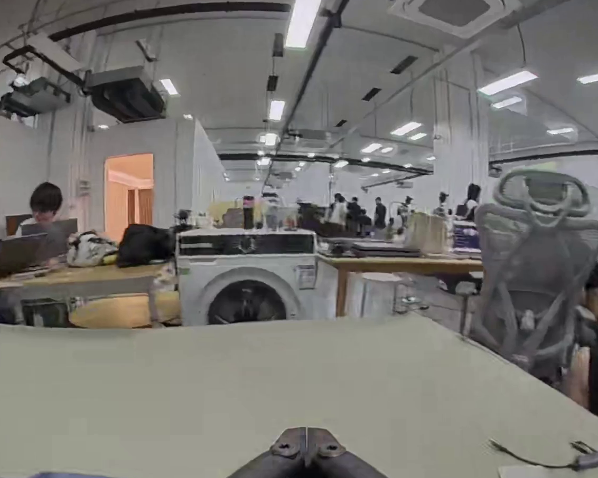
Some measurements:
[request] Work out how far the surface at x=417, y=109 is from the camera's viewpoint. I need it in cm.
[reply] 686.2
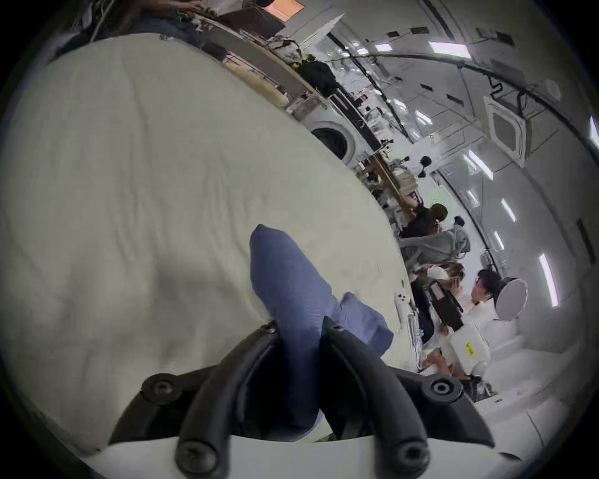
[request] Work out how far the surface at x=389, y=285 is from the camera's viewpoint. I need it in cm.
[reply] 66.1
